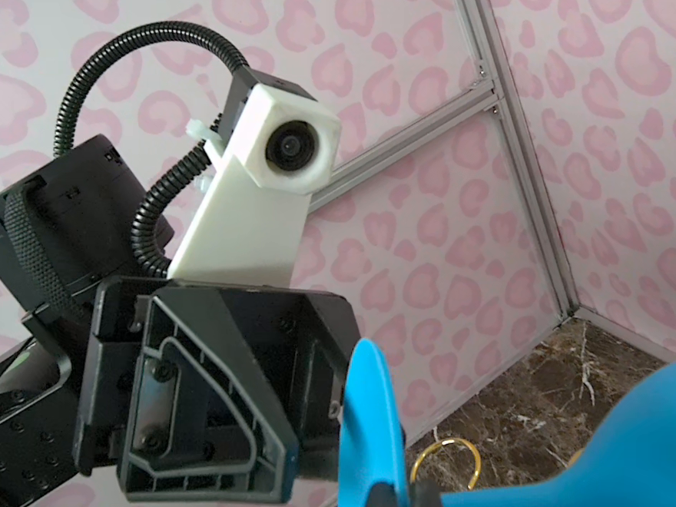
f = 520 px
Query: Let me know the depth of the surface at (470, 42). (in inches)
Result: around 28.9 inches
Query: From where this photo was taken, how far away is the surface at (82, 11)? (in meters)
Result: around 0.602 meters
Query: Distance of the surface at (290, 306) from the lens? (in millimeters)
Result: around 213 millimeters
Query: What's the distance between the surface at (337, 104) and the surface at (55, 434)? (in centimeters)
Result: around 53.6 centimeters
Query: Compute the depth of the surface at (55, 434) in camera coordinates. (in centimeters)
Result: around 26.4 centimeters
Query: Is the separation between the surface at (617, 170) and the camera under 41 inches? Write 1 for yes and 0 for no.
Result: 1
